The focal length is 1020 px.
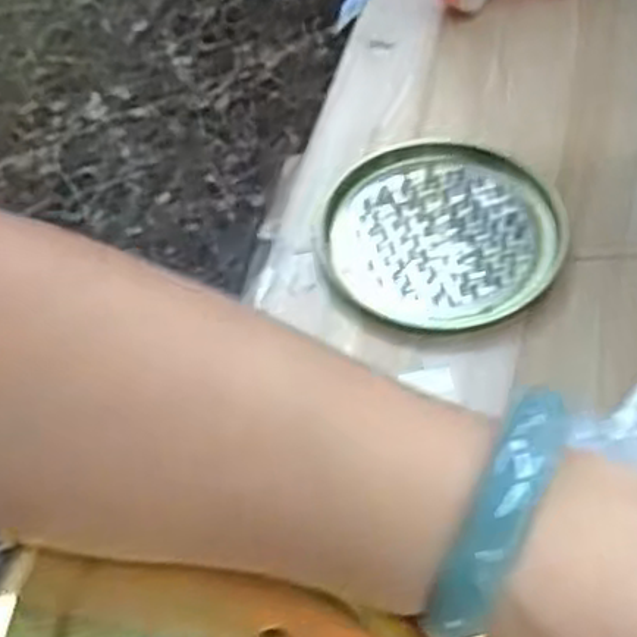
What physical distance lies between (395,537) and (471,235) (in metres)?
0.381

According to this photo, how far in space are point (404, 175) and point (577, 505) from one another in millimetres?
417

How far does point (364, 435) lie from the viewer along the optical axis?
23.5 centimetres

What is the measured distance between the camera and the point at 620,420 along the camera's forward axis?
261 mm

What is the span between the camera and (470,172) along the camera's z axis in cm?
61.3

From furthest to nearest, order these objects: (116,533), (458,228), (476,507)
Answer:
1. (458,228)
2. (116,533)
3. (476,507)

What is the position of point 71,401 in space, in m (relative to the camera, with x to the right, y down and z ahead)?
(-0.055, 0.018, 0.241)

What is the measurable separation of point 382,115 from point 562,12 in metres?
0.165

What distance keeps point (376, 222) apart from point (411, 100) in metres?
0.120

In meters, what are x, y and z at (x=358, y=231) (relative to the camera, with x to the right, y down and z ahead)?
(0.025, -0.053, 0.610)

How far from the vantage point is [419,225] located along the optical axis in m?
0.597

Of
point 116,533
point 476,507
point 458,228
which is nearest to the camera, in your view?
point 476,507

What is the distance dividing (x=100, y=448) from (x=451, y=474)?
3.15 inches

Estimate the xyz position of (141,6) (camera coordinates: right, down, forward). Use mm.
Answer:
(-373, -665, 2173)

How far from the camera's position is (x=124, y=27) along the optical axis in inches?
83.23

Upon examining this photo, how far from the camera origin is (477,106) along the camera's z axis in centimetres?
66.7

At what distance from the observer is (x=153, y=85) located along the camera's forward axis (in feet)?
6.473

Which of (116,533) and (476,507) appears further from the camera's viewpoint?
(116,533)

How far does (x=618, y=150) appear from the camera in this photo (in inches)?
24.73

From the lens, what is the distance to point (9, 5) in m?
2.191

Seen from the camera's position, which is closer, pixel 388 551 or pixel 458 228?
pixel 388 551

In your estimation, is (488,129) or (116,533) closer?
(116,533)
